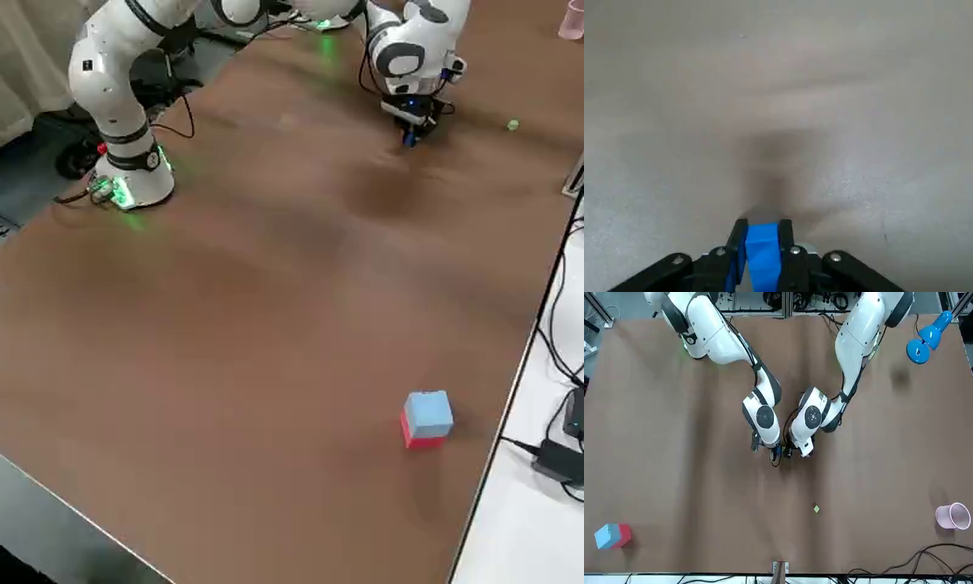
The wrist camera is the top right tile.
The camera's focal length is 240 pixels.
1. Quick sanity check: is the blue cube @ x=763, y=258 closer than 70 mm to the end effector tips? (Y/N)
Y
